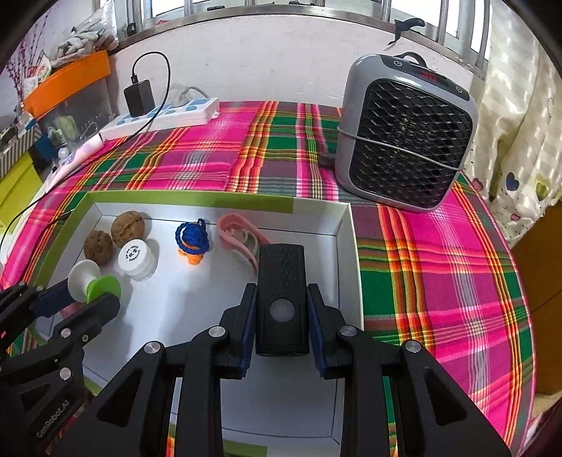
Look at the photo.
The z-distance from the camera to the surface at (x=385, y=129) is 13.2 cm.
The power strip at (x=164, y=114) sits deeper in the scene than the grey fan heater at (x=403, y=137), by 15.1 cm.
When the plaid worktop at (x=197, y=158) and the surface at (x=325, y=326) are compared by distance to the camera, the closer is the surface at (x=325, y=326).
The difference in camera distance, the surface at (x=414, y=165) minus the surface at (x=431, y=138), is 2.1 cm.
